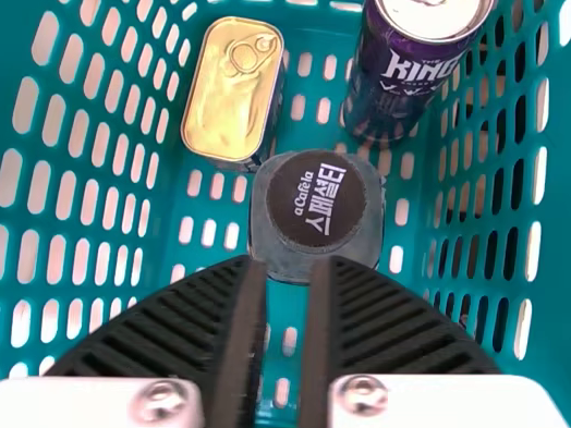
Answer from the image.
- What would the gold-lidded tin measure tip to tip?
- 102 mm
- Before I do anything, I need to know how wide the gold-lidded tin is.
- 55 mm
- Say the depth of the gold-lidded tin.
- 285 mm
